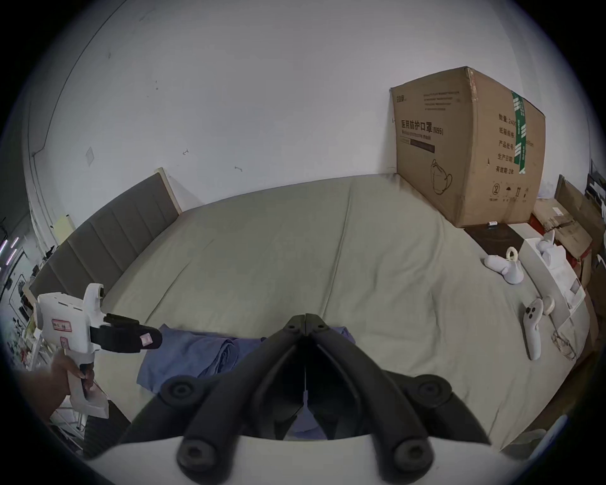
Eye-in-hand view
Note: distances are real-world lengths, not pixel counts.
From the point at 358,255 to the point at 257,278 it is 258 mm.
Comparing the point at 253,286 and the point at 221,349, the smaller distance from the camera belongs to the point at 221,349.
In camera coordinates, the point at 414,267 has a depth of 360 mm.
